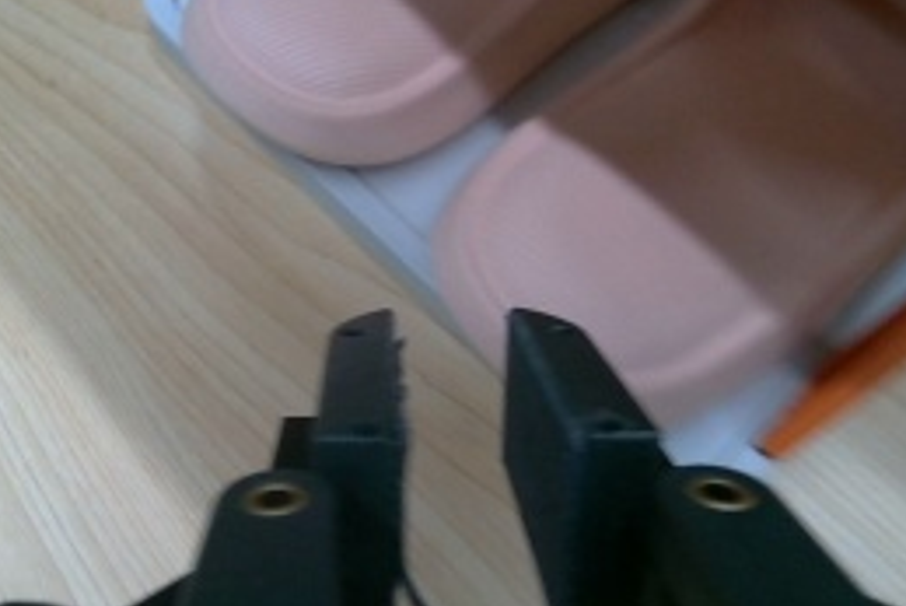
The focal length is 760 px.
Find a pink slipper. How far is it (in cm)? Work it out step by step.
Position in the image: (683, 211)
Edges: (669, 30), (891, 258)
Size in pixels = sqrt((891 - 669)**2 + (258 - 30)**2) = 318 px
Real size ~ 8.9 cm
Depth = focal length * real size / size in pixels = 760 * 8.9 / 318 = 21.3 cm
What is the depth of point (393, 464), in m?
0.078
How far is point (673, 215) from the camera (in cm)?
20.1
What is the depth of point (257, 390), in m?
0.212
